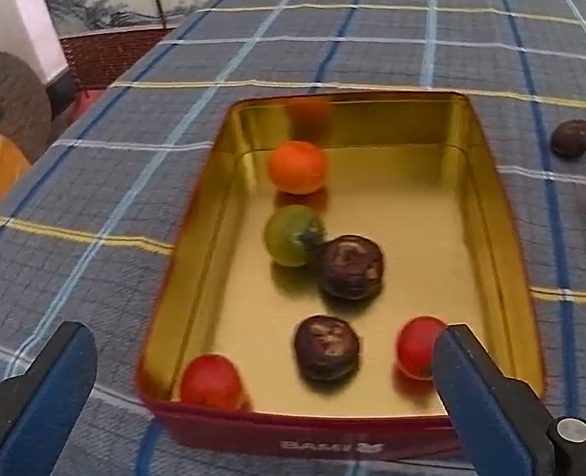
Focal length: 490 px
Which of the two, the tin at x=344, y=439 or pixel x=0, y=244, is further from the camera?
pixel x=0, y=244

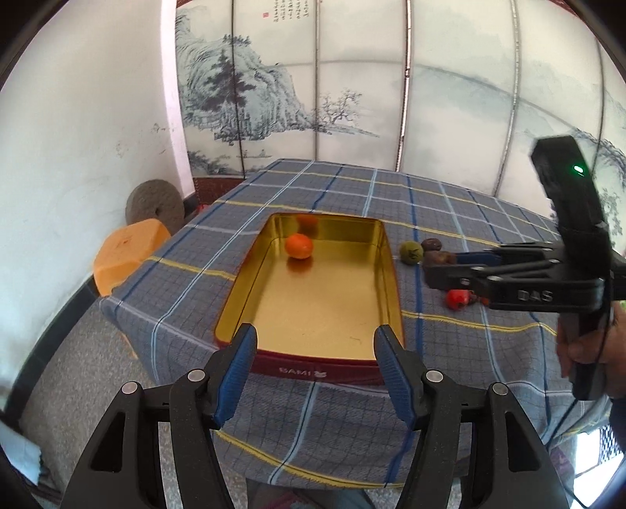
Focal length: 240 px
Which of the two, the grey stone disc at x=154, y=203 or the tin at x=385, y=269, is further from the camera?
grey stone disc

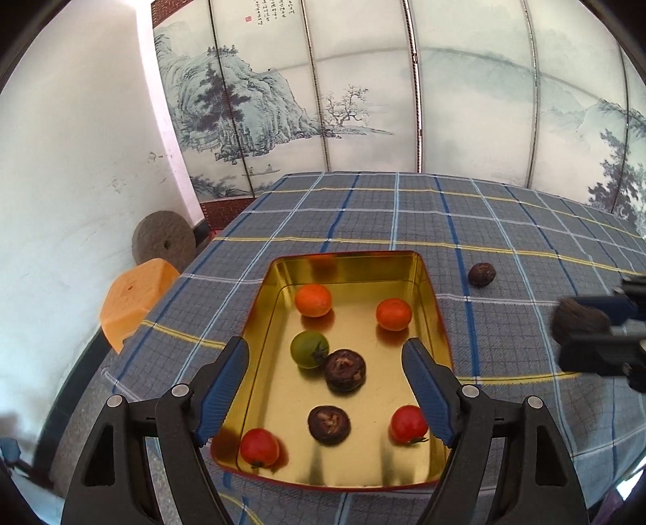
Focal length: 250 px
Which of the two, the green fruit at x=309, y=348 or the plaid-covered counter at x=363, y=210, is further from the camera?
plaid-covered counter

